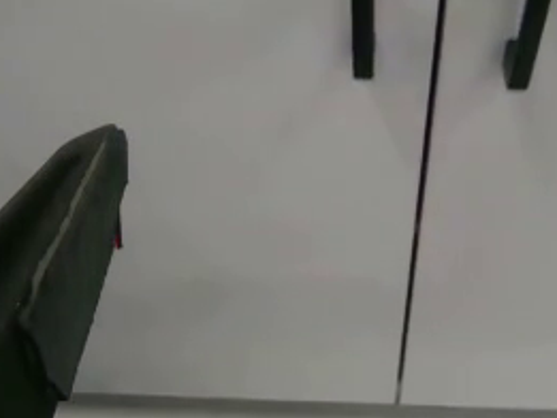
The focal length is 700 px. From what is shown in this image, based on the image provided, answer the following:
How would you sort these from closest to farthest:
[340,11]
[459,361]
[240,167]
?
1. [340,11]
2. [240,167]
3. [459,361]

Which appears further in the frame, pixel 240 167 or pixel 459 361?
pixel 459 361

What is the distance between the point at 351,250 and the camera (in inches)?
19.25

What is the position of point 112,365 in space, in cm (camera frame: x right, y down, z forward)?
(-15.6, 14.9, 69.1)

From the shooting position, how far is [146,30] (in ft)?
1.218

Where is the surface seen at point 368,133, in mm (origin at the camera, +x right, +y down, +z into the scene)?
(53, -44, 402)

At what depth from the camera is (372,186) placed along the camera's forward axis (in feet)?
1.434

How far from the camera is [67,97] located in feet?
1.364

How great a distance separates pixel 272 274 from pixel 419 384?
20.5 centimetres

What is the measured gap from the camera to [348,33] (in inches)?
13.88

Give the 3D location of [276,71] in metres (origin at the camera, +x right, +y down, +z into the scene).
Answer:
(0.000, -0.075, 0.376)

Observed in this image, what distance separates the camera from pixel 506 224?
45.4cm

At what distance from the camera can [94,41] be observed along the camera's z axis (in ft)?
1.255

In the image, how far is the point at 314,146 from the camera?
415mm

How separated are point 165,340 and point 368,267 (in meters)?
0.223

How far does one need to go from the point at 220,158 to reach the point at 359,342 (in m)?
0.229

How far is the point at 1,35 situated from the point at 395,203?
252mm

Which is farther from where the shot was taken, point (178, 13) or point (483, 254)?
point (483, 254)

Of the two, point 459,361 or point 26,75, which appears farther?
point 459,361

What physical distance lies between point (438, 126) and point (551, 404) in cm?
37.5

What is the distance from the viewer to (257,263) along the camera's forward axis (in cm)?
51.6

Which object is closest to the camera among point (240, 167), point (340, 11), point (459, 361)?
point (340, 11)

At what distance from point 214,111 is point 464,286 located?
0.234 metres
